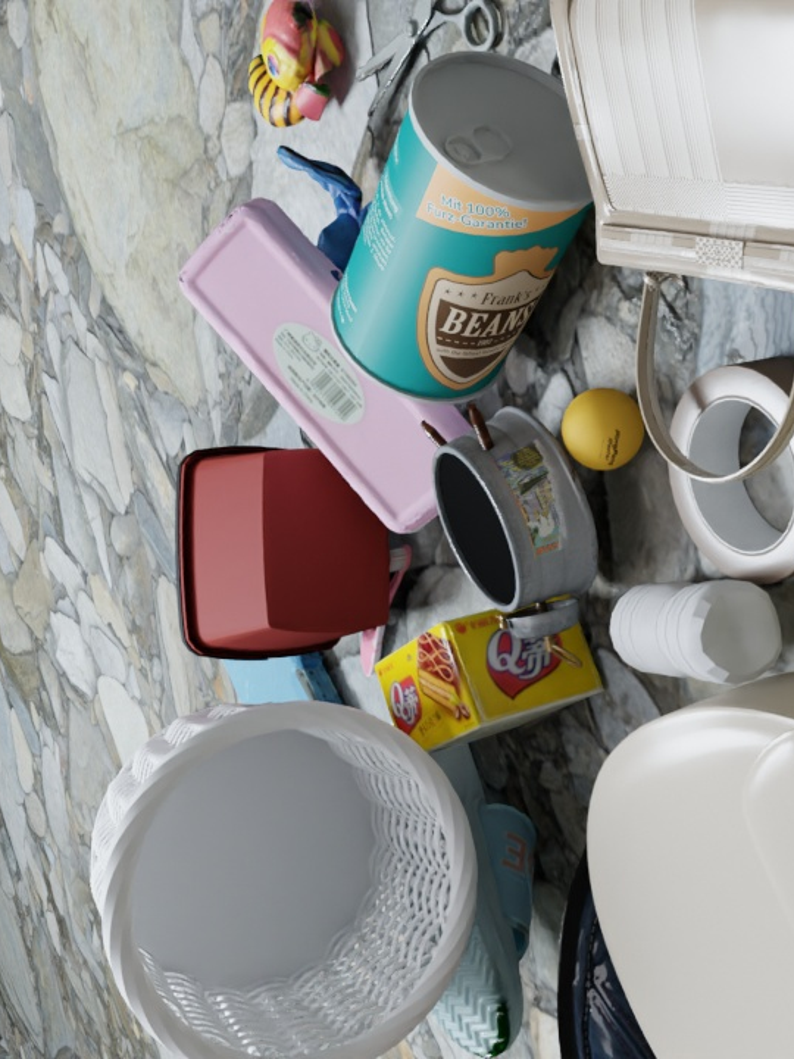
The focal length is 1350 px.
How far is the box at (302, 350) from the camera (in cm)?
79.3
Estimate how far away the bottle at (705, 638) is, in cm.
61.9
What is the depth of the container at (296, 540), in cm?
92.6
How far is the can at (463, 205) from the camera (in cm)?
66.9
